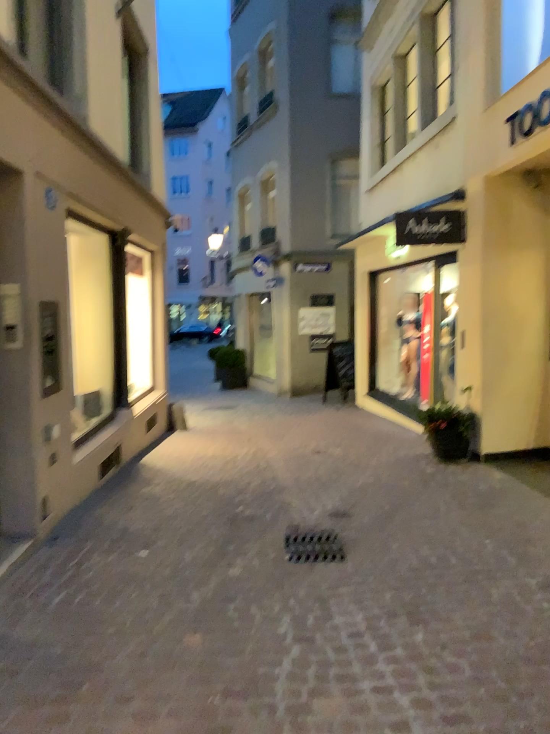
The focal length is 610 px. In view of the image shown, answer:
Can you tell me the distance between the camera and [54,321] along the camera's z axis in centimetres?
440

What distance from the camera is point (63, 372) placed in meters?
4.46

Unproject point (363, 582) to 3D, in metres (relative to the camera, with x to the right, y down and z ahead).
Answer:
(0.50, 1.24, 3.39)

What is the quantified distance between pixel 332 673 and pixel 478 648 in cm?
65

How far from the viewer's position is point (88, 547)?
3844 millimetres

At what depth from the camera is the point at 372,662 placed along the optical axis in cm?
248

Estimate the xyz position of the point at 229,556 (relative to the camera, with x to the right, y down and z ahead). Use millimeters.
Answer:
(-276, 1219, 3760)

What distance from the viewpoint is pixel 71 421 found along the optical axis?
15.0 ft

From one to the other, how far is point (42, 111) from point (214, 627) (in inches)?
134

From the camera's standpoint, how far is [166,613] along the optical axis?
2.95 metres

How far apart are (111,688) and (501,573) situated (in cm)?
212

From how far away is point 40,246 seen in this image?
162 inches

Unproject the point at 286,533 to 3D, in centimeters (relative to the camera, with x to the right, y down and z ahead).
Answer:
(9, 118, 411)

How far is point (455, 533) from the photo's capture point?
13.2 feet

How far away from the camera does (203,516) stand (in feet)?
14.6

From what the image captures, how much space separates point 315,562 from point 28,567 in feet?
5.58

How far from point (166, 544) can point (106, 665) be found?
4.69ft
